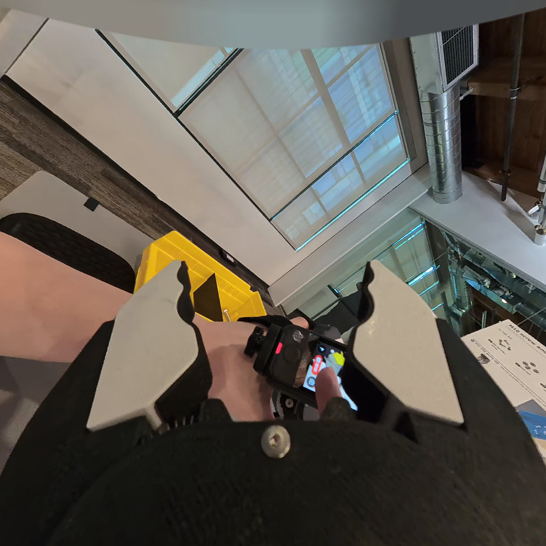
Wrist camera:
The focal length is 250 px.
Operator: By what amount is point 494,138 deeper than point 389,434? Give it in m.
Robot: 2.76 m
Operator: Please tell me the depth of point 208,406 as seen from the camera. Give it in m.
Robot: 0.06 m
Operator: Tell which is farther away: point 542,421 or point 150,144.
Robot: point 150,144
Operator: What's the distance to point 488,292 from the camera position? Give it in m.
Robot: 3.78 m
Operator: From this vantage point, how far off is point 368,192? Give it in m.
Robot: 3.49 m
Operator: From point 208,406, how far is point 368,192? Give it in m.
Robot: 3.89 m
